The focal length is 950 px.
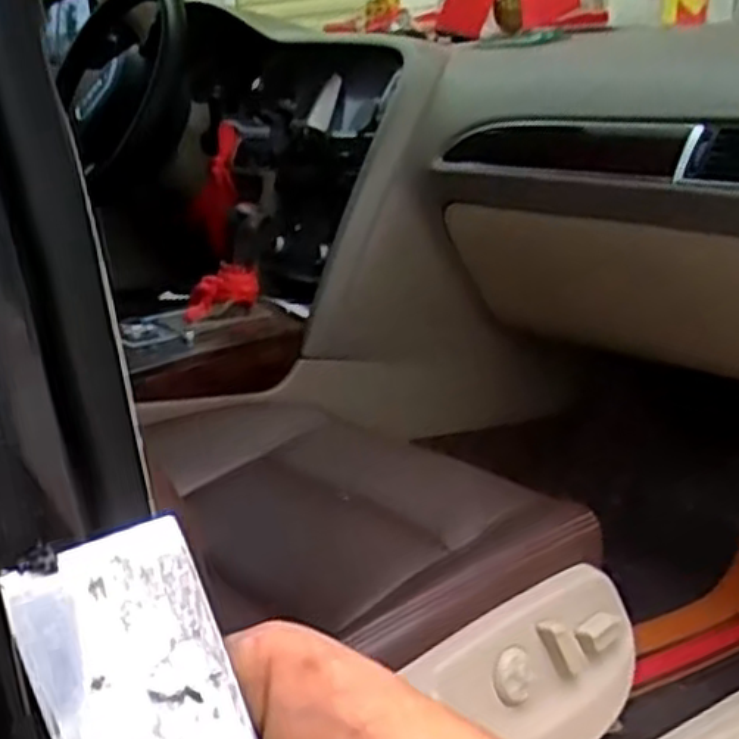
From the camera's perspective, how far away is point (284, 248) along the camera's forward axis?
1377 millimetres

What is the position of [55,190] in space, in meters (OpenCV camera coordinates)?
(-0.094, -0.054, 0.282)

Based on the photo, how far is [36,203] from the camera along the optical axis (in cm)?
27.6

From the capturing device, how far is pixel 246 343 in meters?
1.13

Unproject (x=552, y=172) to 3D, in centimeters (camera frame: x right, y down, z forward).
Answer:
(19.6, -21.0, 104.4)

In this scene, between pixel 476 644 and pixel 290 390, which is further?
pixel 290 390

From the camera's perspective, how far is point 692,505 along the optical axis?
1360 mm

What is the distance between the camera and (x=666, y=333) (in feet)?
3.50

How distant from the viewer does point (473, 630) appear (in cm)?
69.0

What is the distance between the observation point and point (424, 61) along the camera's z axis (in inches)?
46.60

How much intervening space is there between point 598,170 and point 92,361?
0.79 m

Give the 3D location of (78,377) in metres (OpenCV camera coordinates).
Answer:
(-0.092, 0.003, 0.296)

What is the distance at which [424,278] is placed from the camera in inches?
46.93

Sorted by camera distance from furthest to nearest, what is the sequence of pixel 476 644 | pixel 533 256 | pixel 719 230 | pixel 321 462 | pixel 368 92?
pixel 368 92, pixel 533 256, pixel 321 462, pixel 719 230, pixel 476 644

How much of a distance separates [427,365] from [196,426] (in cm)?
31.5

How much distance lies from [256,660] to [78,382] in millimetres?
163

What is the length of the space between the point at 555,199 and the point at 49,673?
3.205ft

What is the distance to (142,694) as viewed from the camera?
149mm

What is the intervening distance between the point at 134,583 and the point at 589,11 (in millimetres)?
1213

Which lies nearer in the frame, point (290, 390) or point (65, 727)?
point (65, 727)

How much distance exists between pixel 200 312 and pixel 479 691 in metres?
0.66

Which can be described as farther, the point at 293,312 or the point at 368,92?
the point at 368,92

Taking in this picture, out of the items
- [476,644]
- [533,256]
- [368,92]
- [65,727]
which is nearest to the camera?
[65,727]
